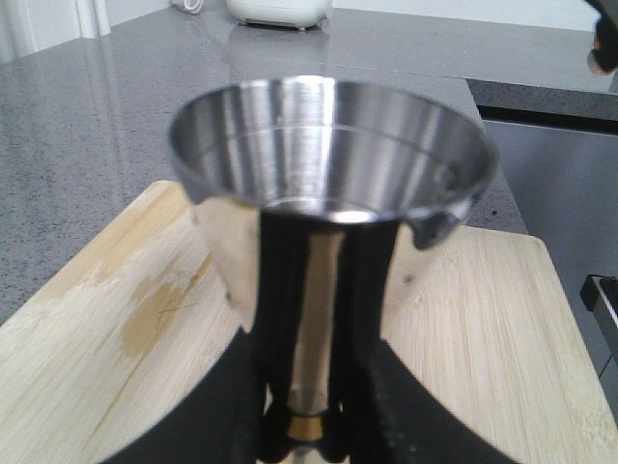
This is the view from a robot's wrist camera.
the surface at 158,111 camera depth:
53.1 cm.
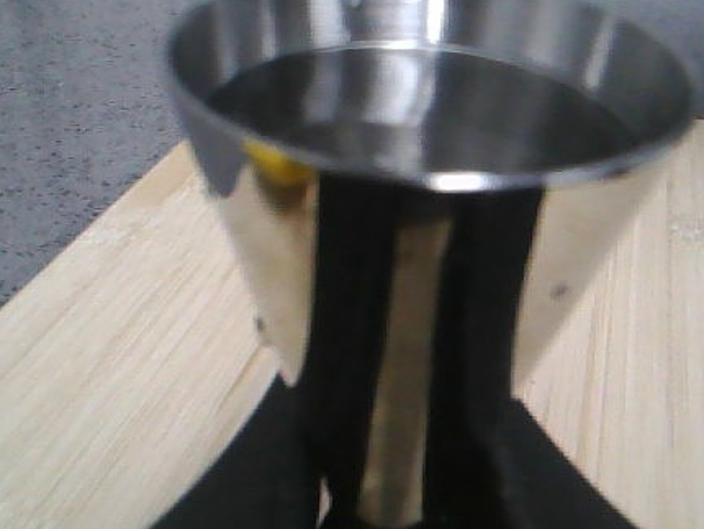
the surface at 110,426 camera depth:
20.0 cm.
